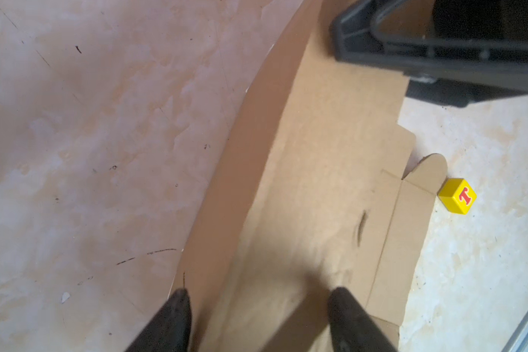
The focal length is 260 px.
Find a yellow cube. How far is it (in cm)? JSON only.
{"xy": [457, 195], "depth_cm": 29.8}
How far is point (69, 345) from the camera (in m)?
0.20
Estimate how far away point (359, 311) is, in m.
0.08
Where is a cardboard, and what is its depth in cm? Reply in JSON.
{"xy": [306, 191], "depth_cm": 9.1}
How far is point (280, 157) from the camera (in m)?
0.09
